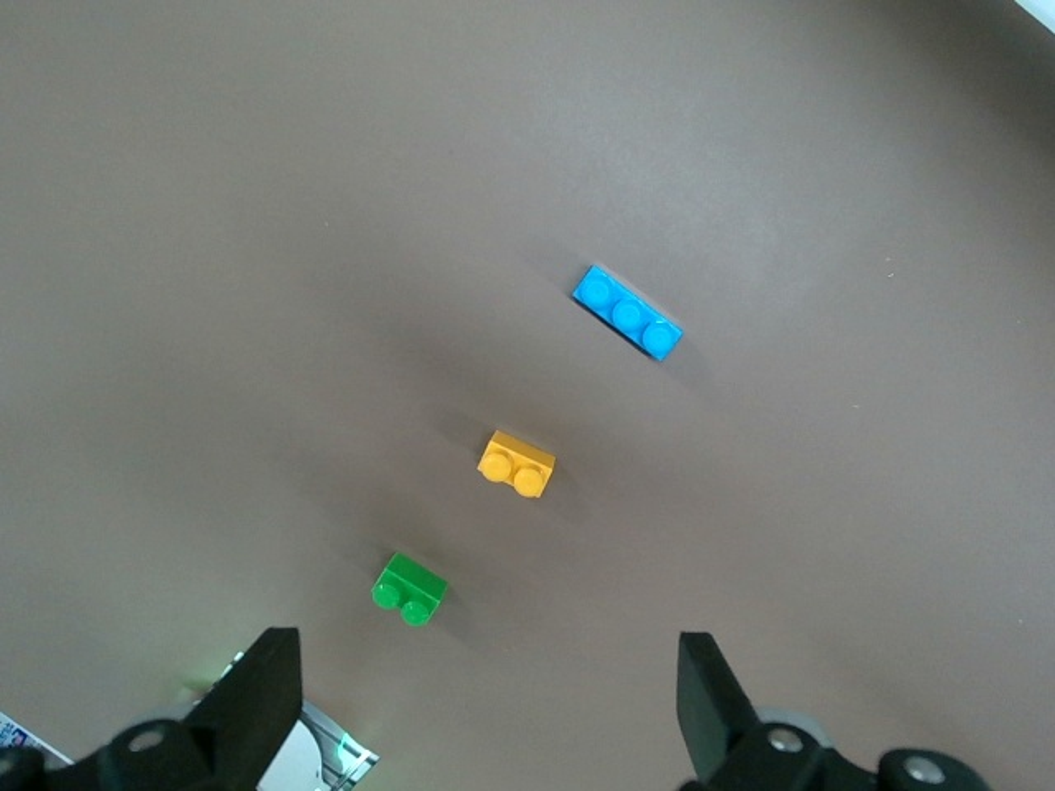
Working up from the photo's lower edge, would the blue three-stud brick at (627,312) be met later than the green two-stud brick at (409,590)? yes
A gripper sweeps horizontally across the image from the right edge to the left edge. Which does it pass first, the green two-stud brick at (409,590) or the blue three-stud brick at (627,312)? the blue three-stud brick
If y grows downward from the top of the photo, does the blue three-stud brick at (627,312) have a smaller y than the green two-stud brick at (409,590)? yes
